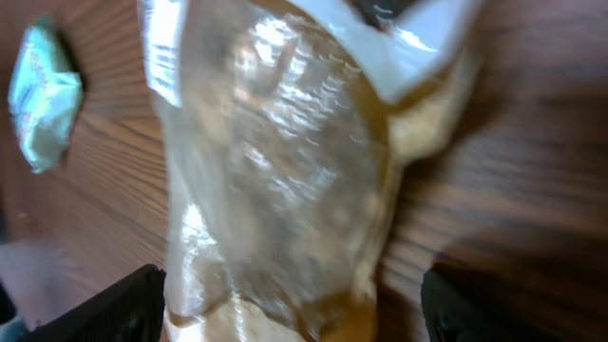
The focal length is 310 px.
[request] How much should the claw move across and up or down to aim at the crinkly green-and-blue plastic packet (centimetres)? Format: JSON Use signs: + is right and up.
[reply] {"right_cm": -20.0, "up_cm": 2.8}
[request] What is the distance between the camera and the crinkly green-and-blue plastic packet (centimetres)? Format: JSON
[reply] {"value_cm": 23.7}
